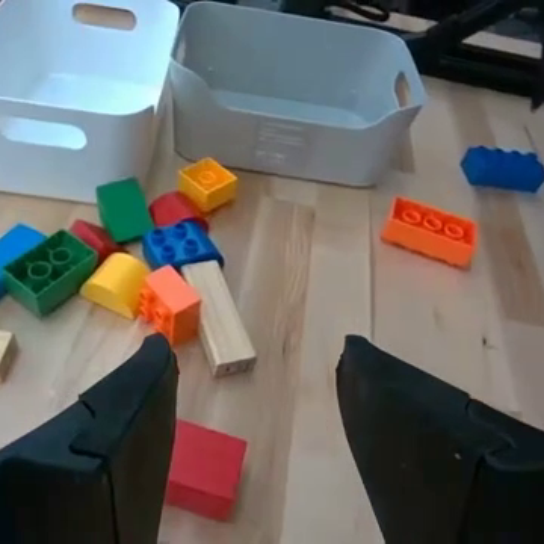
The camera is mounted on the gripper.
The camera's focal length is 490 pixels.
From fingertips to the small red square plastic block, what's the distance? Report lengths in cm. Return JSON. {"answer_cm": 12.7}
